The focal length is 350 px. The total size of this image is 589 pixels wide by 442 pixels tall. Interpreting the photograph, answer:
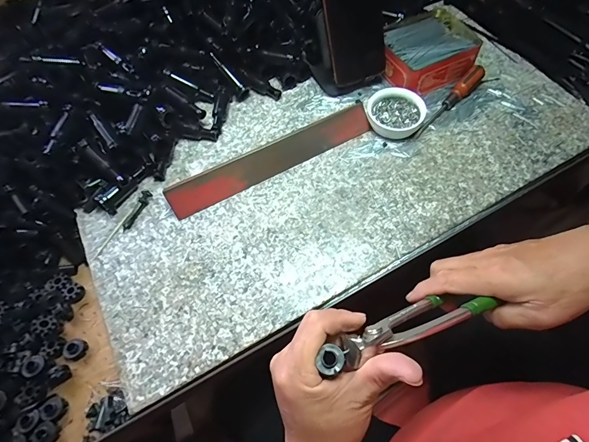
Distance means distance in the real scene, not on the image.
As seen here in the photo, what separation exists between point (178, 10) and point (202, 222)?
30.2 cm

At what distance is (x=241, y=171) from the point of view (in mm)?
417

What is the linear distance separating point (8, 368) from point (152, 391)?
0.466ft

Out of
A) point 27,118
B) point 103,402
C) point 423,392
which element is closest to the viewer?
point 103,402

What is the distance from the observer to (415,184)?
402 mm

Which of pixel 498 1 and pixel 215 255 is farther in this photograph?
pixel 498 1

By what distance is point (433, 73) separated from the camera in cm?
44.7

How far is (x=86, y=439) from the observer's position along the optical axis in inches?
12.97

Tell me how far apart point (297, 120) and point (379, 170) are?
13.6cm

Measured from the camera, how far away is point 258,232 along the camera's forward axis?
38.9 cm

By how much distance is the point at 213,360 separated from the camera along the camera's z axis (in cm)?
32.8

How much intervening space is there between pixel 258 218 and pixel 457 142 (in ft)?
0.891

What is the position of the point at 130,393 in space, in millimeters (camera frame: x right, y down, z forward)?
(-143, 153, 323)

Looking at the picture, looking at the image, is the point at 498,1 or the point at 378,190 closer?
the point at 378,190

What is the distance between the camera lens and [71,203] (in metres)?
0.433

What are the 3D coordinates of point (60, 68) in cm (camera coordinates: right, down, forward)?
(-26.2, -17.3, 42.1)

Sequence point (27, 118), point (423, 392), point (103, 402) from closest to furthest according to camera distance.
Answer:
point (103, 402) → point (27, 118) → point (423, 392)

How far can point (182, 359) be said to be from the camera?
1.088ft

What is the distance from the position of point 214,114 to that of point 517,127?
0.402m

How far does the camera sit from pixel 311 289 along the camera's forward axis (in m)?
0.351

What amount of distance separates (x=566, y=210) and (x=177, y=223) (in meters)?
0.844

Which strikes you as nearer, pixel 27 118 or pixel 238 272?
pixel 238 272

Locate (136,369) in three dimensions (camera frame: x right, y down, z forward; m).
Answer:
(-0.142, 0.136, 0.332)
